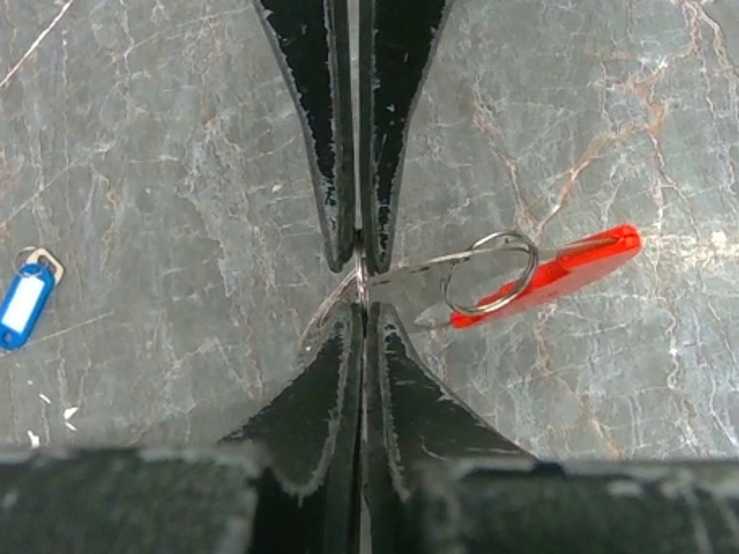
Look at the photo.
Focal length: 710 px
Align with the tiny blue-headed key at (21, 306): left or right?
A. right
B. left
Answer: B.
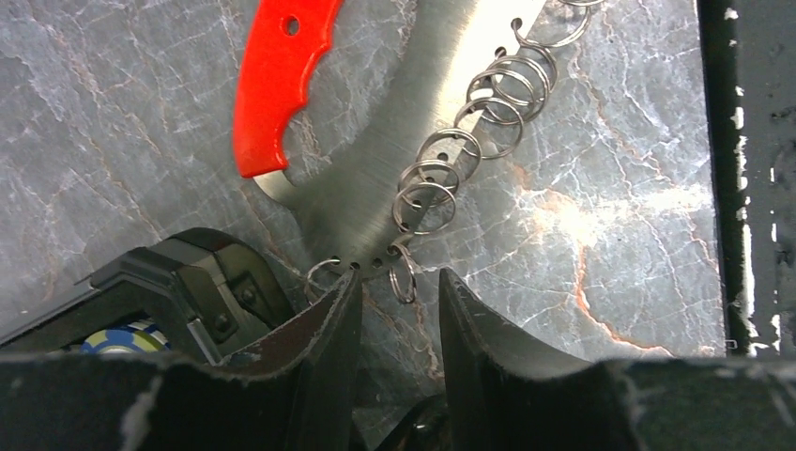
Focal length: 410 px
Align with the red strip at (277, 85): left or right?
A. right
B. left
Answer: B.
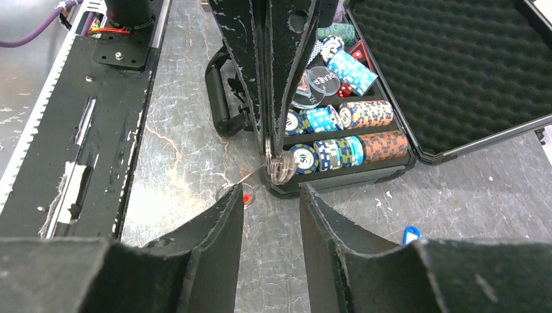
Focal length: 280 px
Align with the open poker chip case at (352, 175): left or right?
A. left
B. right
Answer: B.
